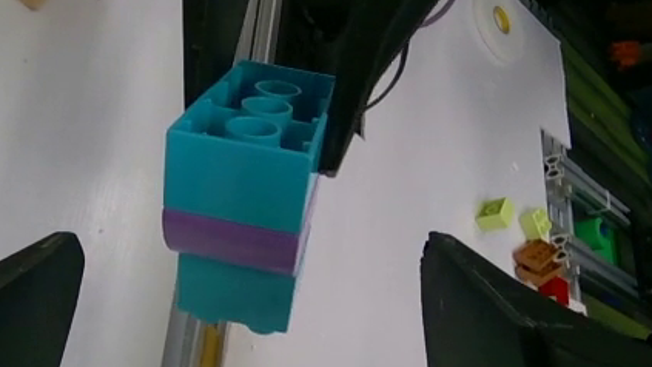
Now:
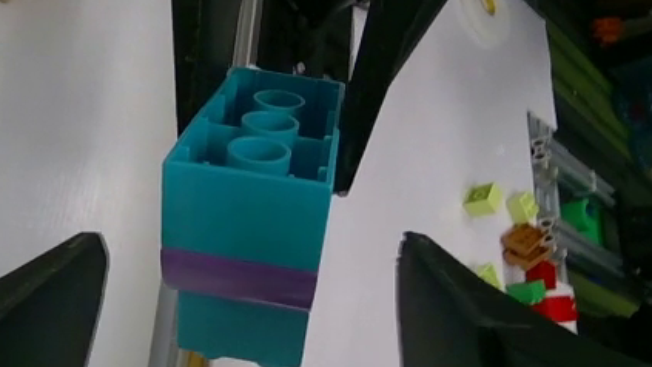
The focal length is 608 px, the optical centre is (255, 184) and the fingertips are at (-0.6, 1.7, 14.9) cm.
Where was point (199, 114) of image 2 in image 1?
[203, 96]
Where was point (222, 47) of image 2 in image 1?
[228, 40]
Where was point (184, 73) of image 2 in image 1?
[190, 59]
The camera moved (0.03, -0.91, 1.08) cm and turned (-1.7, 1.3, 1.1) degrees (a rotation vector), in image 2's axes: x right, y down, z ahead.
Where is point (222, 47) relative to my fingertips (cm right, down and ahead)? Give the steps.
Match in image 1: (228, 40)
Lens distortion: small
Without the rotation = (228, 40) rotated by (1.7, -1.3, -1.1) degrees = (211, 21)
Parallax in y = 21 - 47 = -26 px
Pixels from centre = 21 - 184 = -163 px
Depth = (focal length · move down - pixels from centre · move ahead) / parallax = (608 · (-0.91) - (-163) · 1.08) / (-26) = (-553.28 - (-176.04)) / (-26) = -377.24 / (-26) = 14.5 cm
Right of the camera = (x - centre x) · depth / focal length = (222 - 255) · 14.5 / 608 = -0.8 cm
Down from the camera = (y - centre y) · depth / focal length = (47 - 184) · 14.5 / 608 = -3.3 cm
Offset = (right, down, depth) - fingertips = (-0.8, -3.3, 14.5) - (-0.6, 1.7, 14.9) = (-0.2, -5.0, -0.4) cm
If I closed now, would that point be between the fingertips? no
